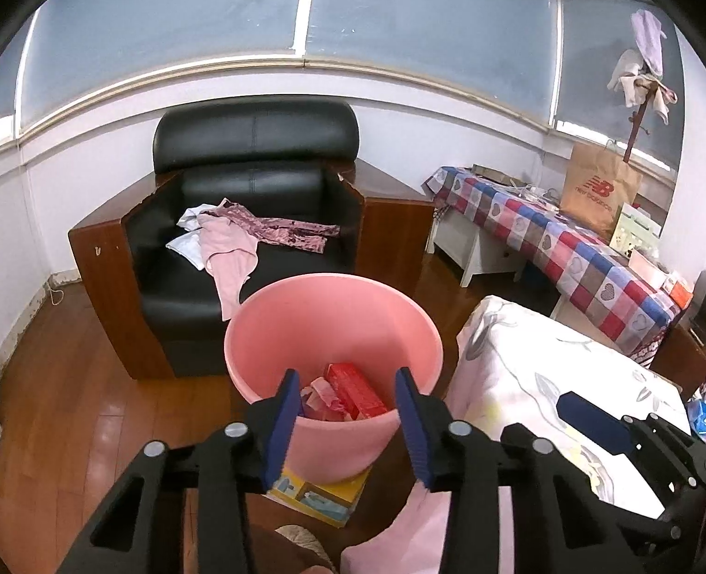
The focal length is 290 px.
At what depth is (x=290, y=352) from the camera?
382mm

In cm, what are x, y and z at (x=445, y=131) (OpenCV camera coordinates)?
(48.1, -81.8, 128.1)

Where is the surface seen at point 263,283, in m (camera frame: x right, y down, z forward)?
(-0.207, -0.008, 0.640)

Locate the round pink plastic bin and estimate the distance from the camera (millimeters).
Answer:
(332,314), 392 millimeters

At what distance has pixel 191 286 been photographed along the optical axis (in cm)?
59.2

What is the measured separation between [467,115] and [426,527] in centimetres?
160.1

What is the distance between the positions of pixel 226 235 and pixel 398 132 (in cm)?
97.8

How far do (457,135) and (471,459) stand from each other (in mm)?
1607

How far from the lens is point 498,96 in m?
1.172

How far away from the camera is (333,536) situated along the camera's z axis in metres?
0.445

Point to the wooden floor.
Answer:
(59, 383)

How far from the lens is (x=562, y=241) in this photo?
0.768 meters

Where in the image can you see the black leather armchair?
[253, 175]

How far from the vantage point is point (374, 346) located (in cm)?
39.9

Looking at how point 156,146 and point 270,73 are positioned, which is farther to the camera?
point 270,73

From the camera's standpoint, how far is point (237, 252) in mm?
678

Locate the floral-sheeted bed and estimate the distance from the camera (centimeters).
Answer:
(549,360), 32.1 centimeters

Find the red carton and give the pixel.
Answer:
[356,390]

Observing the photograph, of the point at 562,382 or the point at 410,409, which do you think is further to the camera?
the point at 562,382

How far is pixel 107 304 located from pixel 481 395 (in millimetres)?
821

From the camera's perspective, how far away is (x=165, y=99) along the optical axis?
80.4 centimetres
